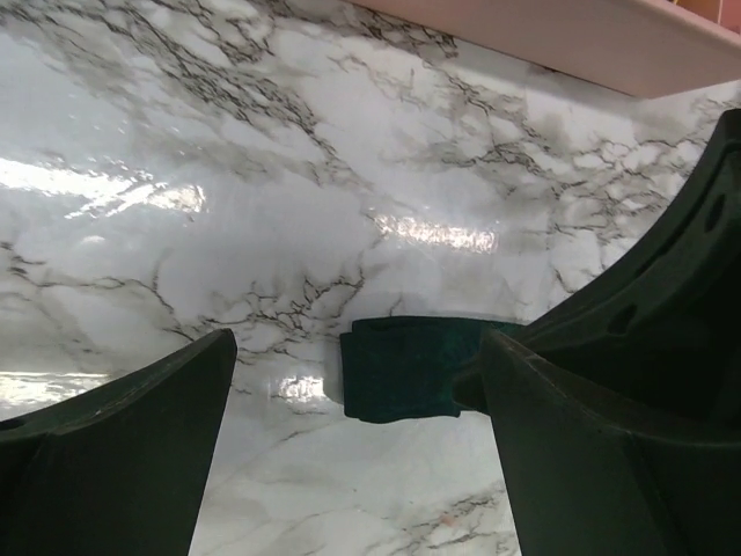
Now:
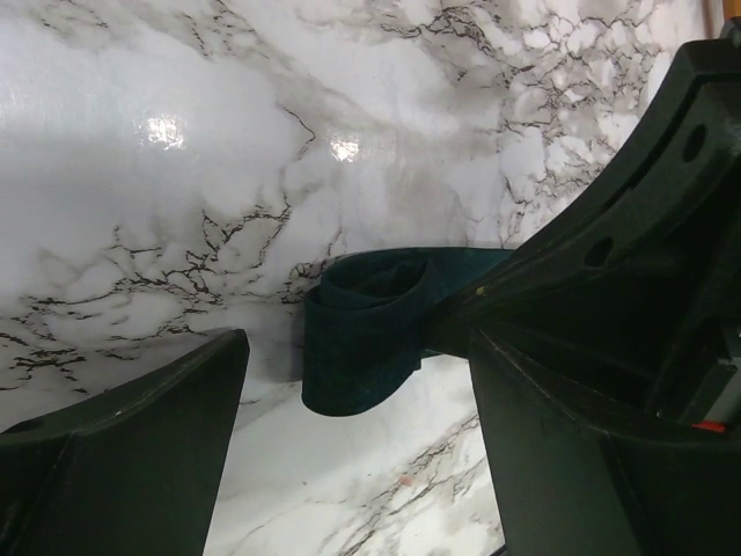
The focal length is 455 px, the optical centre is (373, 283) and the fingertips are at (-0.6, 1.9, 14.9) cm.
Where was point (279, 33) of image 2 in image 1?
[366, 168]
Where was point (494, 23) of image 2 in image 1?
[544, 152]
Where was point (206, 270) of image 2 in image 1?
[302, 315]
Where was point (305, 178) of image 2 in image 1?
[376, 260]
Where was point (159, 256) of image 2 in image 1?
[274, 302]
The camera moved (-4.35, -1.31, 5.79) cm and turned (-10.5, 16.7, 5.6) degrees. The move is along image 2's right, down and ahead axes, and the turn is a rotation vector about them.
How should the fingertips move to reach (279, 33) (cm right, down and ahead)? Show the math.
Same point in image 1: (366, 168)
Lens distortion: small
Corrected for the turn = (366, 168) rotated by (10.5, -16.7, -5.6) degrees = (206, 73)
Disparity in x = 206 − 279 = -73 px
Pixels from centre = 206 − 373 = -167 px
Depth = (focal length × move right − pixels from centre × move ahead) ÷ disparity = (455 × (-4.35) − (-167) × 5.79) ÷ (-73) = (-1979.25 − (-966.93)) ÷ (-73) = -1012.32 ÷ (-73) = 13.9 cm
Right of the camera = (x − centre x) × depth ÷ focal length = (279 − 373) × 13.9 ÷ 455 = -2.9 cm
Down from the camera = (y − centre y) × depth ÷ focal length = (33 − 283) × 13.9 ÷ 455 = -7.6 cm
Offset = (right, down, depth) − fingertips = (-2.9, -7.6, 13.9) − (-0.6, 1.9, 14.9) = (-2.3, -9.5, -1.0) cm
Between the fingers? no
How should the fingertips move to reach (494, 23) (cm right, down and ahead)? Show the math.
Same point in image 1: (544, 152)
Lens distortion: small
Corrected for the turn = (544, 152) rotated by (10.5, -16.7, -5.6) degrees = (393, 56)
Disparity in x = 393 − 494 = -101 px
Pixels from centre = 393 − 373 = 20 px
Depth = (focal length × move right − pixels from centre × move ahead) ÷ disparity = (455 × (-4.35) − 20 × 5.79) ÷ (-101) = (-1979.25 − 115.8) ÷ (-101) = -2095.05 ÷ (-101) = 20.7 cm
Right of the camera = (x − centre x) × depth ÷ focal length = (494 − 373) × 20.7 ÷ 455 = 5.5 cm
Down from the camera = (y − centre y) × depth ÷ focal length = (23 − 283) × 20.7 ÷ 455 = -11.8 cm
Offset = (right, down, depth) − fingertips = (5.5, -11.8, 20.7) − (-0.6, 1.9, 14.9) = (6.1, -13.7, 5.8) cm
Between the fingers? no
